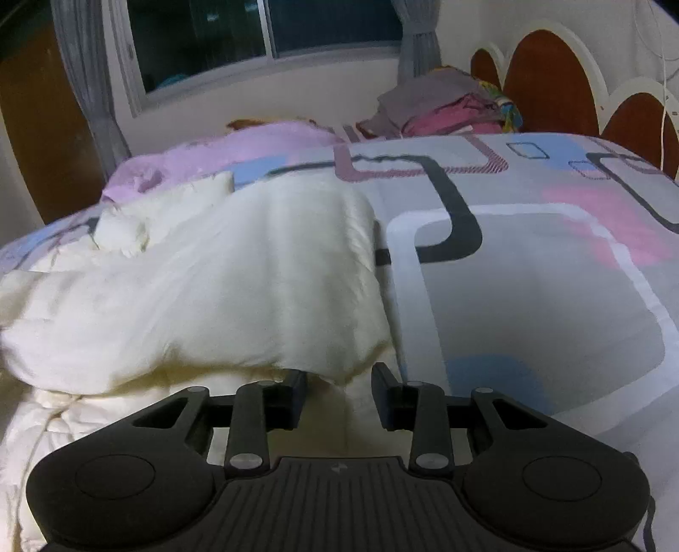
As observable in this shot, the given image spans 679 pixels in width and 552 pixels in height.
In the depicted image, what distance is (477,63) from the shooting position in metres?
1.277

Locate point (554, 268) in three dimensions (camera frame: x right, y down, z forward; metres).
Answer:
(0.184, -0.023, 0.230)

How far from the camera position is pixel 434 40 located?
128.3 cm

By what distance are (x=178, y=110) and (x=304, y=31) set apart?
33.93 inches

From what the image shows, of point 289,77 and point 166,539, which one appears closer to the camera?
point 166,539

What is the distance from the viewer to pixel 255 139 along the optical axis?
2.306ft

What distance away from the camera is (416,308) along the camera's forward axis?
0.220 m

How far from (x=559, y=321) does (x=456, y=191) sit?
20.5 cm

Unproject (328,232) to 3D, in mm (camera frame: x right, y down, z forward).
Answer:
(-8, -41, 207)

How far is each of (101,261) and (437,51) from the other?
1.873m

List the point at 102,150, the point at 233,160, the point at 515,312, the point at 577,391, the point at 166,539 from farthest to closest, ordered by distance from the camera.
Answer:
the point at 102,150 → the point at 233,160 → the point at 515,312 → the point at 577,391 → the point at 166,539

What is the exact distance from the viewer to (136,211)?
354mm

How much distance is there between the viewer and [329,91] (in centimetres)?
152.5

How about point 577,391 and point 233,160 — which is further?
point 233,160

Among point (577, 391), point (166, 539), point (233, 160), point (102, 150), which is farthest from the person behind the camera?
point (102, 150)

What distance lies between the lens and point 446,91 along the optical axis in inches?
43.25

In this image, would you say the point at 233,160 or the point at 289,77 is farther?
the point at 289,77

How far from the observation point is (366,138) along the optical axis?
1351 millimetres

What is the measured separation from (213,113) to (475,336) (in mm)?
1904

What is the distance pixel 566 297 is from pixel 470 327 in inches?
3.72

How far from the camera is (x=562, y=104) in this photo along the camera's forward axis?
2.671 ft

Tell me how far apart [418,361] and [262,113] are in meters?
1.819

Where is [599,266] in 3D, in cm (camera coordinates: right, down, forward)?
(24.3, -2.8, 22.4)
